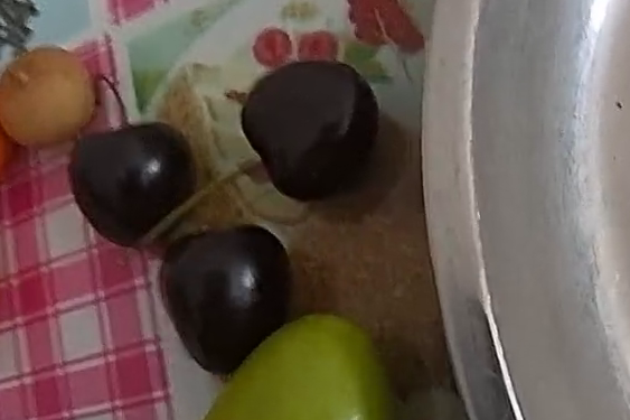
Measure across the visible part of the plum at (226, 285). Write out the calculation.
Actual span ≈ 2.6 cm
Opposite edges: (177, 333), (278, 238)
Apparent span = √((278 − 177)² + (333 − 238)²) = 139 px
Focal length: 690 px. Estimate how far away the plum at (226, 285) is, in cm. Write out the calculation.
Depth = focal length × actual span / apparent span = 690 × 2.6 / 139 = 12.9 cm
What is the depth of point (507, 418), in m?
0.094
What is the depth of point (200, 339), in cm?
12.8
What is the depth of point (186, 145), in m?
0.144
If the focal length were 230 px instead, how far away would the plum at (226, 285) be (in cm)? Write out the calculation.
Depth = focal length × actual span / apparent span = 230 × 2.6 / 139 = 4.3 cm
